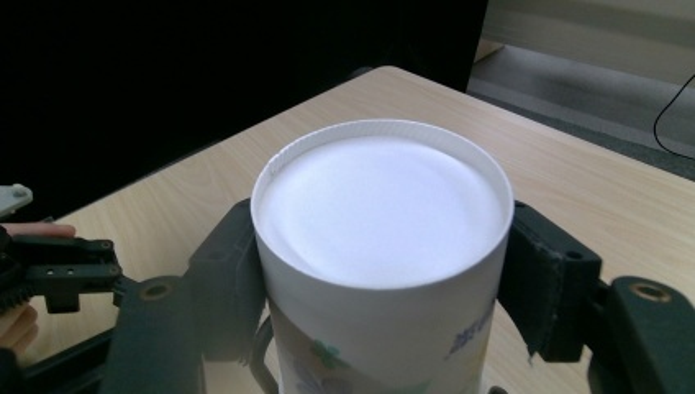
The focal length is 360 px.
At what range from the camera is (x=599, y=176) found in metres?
0.36

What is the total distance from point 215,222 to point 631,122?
1.75 metres

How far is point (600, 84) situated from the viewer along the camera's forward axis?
1643mm

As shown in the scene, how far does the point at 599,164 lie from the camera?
36.9 cm

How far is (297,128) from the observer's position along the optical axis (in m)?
0.47

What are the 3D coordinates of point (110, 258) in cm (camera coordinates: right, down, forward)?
(-16.1, 4.2, 24.1)

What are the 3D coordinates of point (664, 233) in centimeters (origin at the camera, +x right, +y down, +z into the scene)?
(26.9, 3.2, 29.9)

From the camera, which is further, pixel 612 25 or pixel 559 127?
pixel 559 127

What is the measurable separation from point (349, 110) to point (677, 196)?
1.195 ft

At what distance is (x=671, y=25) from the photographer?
116.7cm

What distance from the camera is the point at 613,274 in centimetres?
27.7

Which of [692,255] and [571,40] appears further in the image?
[571,40]

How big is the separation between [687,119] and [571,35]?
1.860 ft

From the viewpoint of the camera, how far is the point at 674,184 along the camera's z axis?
33.9 centimetres

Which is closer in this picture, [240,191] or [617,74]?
[240,191]

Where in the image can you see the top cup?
(381, 204)

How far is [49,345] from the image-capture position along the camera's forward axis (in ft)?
0.93

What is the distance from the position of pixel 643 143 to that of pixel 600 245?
4.758 feet
